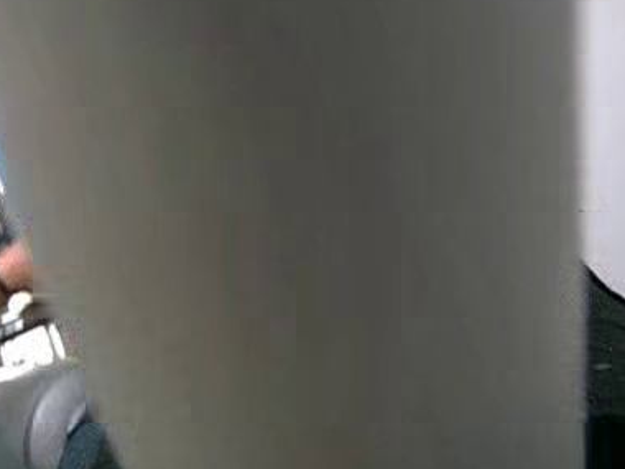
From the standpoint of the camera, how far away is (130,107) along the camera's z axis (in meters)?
0.051

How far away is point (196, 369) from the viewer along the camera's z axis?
0.202ft

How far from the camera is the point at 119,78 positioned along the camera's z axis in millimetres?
50

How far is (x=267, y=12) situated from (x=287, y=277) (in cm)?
2.2

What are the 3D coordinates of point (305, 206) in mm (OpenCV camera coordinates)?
(-1, -2, 54)

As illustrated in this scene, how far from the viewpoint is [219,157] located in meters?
0.052

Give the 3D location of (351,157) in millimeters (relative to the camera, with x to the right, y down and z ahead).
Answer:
(3, -6, 52)

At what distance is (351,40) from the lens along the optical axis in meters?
0.049

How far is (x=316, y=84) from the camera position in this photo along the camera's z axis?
50 mm

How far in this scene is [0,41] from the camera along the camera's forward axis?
0.052 meters

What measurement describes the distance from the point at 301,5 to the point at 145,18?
1.2 centimetres

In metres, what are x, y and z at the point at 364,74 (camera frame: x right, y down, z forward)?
(0.004, -0.012, 0.050)

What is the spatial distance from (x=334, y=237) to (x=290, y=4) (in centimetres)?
1.9

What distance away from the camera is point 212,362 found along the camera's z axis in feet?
0.200

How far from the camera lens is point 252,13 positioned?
0.156 feet

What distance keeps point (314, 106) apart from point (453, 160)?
0.042ft
